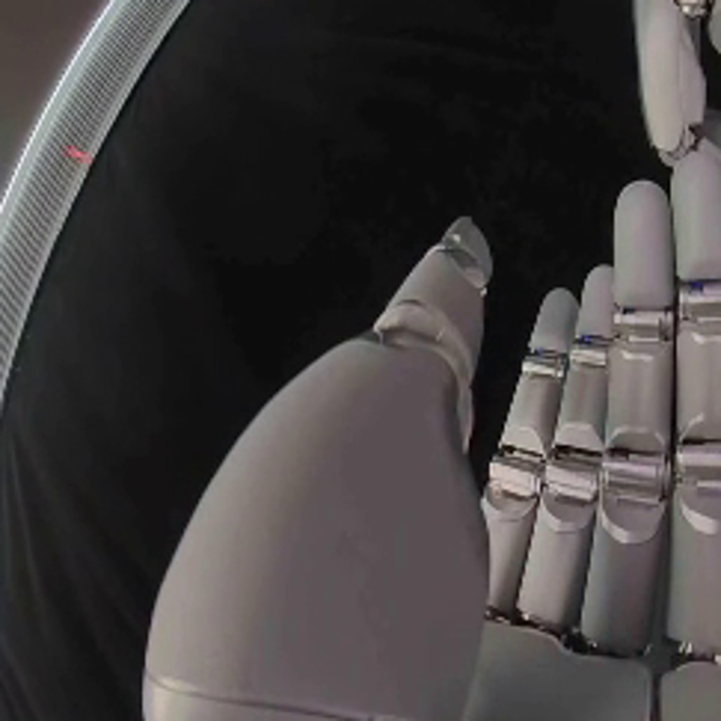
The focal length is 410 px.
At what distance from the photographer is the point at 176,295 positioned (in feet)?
2.548

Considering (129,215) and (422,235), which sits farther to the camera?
(129,215)

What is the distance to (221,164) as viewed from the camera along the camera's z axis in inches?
32.17

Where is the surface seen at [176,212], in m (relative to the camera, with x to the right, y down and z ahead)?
(-0.405, -0.256, 0.832)

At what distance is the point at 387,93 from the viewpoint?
2.347 ft

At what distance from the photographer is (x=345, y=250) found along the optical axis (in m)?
0.675

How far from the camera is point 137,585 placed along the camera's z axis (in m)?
0.672

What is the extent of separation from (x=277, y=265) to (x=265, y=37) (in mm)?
531

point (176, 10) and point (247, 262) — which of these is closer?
point (247, 262)

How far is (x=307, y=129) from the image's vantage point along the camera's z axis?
0.759m

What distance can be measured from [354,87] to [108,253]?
0.651 metres

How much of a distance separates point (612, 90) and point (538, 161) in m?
0.198

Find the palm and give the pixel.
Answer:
[609, 476]

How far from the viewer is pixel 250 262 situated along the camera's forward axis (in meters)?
0.731

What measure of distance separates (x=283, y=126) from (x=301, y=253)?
0.252 meters

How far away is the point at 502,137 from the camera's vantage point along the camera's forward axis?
0.624 metres

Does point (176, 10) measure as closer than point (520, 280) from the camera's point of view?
No

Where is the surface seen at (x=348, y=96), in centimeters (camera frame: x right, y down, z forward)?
(-3.5, -41.3, 74.4)
